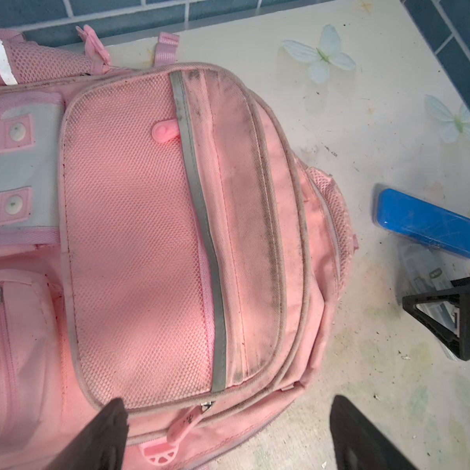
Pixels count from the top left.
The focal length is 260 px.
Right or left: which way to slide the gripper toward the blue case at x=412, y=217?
right
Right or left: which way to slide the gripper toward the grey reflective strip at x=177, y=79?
left
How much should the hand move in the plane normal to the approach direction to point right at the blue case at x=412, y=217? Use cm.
24.6 centimetres right and 2.4 centimetres down
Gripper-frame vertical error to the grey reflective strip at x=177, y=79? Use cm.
11.1 centimetres up
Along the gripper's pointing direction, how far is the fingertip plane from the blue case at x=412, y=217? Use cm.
26.1 centimetres
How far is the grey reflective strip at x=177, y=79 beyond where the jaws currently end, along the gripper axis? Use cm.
18.1 centimetres
